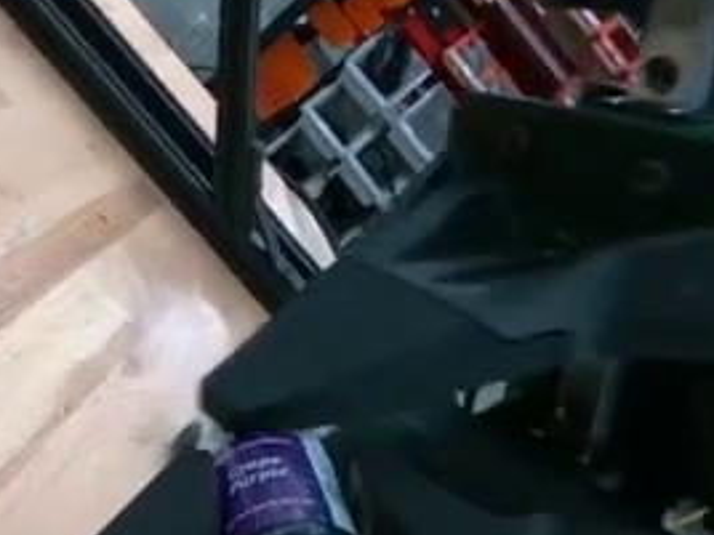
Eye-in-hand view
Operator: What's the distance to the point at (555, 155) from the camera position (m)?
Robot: roughly 0.145 m
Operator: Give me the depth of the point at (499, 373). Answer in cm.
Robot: roughly 12.7 cm
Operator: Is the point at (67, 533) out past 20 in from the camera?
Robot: no
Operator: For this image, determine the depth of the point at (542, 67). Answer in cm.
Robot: roughly 213.7 cm
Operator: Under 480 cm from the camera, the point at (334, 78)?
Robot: yes
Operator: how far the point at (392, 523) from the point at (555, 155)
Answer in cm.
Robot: roughly 7.8 cm
